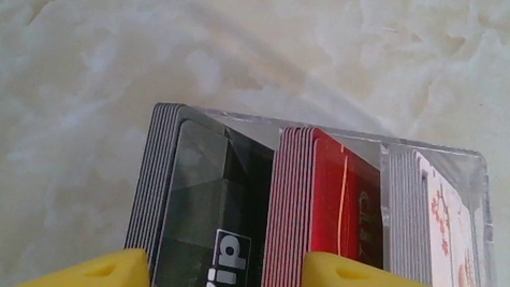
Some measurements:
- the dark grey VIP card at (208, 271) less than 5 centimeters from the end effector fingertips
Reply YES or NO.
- YES.
